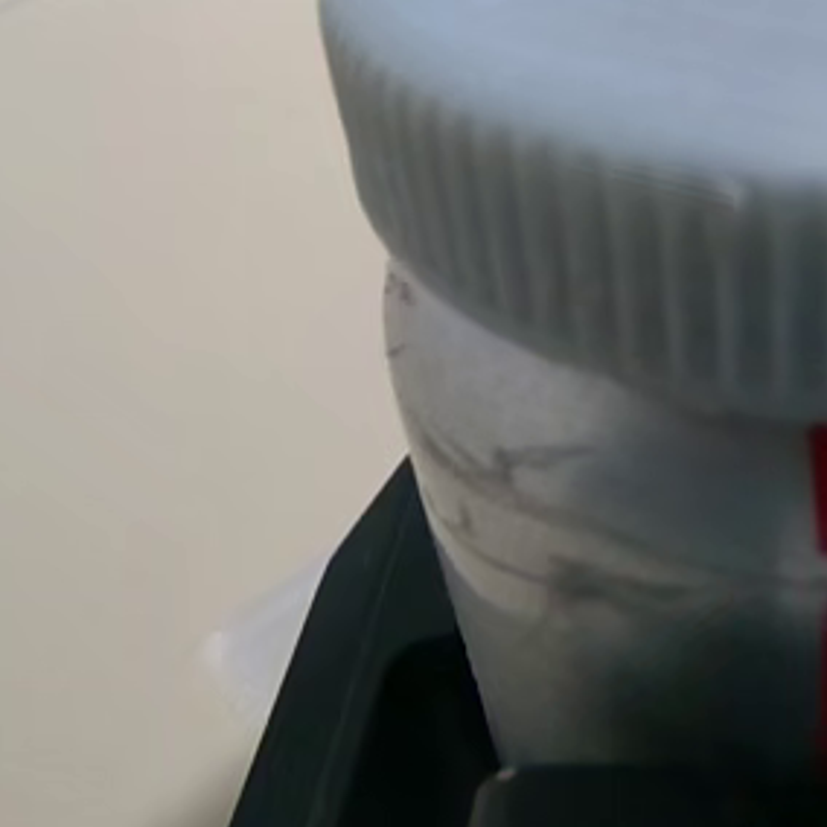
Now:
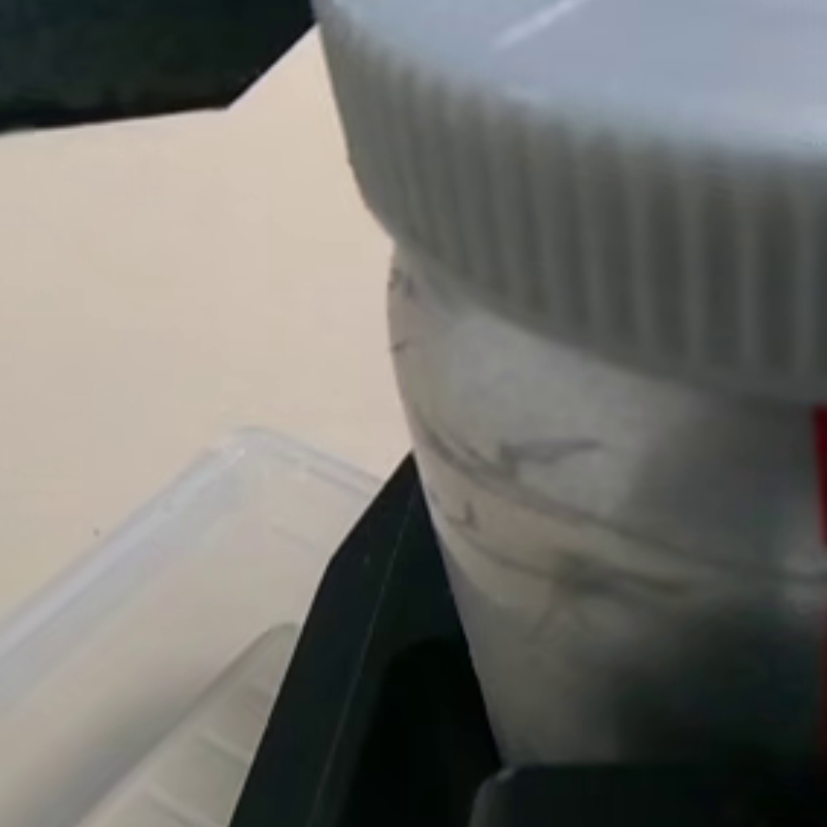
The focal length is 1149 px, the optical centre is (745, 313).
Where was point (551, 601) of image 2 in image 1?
on the gripper
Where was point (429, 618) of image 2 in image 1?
on the gripper
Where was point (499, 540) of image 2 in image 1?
on the gripper
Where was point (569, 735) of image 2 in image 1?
on the gripper
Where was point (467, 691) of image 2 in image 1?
on the gripper
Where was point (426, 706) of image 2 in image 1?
on the gripper
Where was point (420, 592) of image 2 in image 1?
on the gripper
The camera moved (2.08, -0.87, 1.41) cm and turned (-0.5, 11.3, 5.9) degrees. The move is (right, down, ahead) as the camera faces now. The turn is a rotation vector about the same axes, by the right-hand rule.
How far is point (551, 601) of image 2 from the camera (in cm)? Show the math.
Same point in image 1: it moves with the camera, so can't triangulate
Depth by eye ≈ 6.4 cm
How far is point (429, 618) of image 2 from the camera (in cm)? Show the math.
Same point in image 1: it moves with the camera, so can't triangulate
Depth by eye ≈ 8.3 cm
